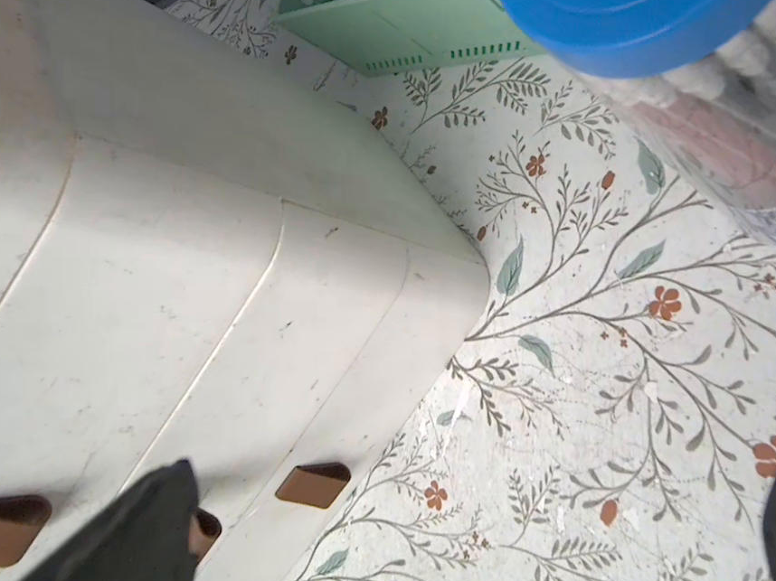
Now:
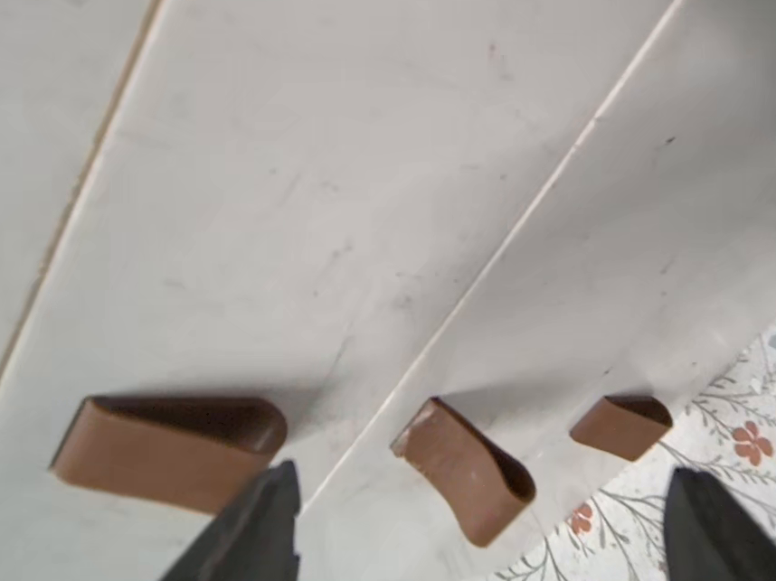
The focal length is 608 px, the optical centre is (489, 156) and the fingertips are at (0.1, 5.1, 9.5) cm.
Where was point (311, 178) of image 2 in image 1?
[63, 378]
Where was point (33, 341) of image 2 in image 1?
out of view
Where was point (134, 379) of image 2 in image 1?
out of view
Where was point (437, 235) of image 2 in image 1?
[144, 392]
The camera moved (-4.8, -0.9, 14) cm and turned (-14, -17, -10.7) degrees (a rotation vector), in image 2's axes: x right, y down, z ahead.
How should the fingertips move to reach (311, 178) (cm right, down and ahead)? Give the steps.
Match in image 1: (63, 378)
Lens distortion: small, but non-square pixels can throw off triangulation
Depth ≈ 9.2 cm
Right of the camera = (x − centre x) × depth / focal length = (311 − 489) × 9.2 / 608 = -2.7 cm
Down from the camera = (y − centre y) × depth / focal length = (178 − 156) × 9.2 / 608 = 0.3 cm
From the fingertips = (right, down, depth) − fingertips = (-2.7, 0.3, 9.2) − (0.1, 5.1, 9.5) = (-2.8, -4.8, -0.3) cm
Is that point where the fingertips would close? no
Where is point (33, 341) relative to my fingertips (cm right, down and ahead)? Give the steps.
Match in image 1: out of view, so can't triangulate
Depth ≈ 9.2 cm
Right of the camera ≈ -6.9 cm
Down from the camera ≈ 2.6 cm
From the fingertips = (right, down, depth) − fingertips = (-6.9, 2.6, 9.2) − (0.1, 5.1, 9.5) = (-7.0, -2.5, -0.3) cm
Is that point where the fingertips would close? no
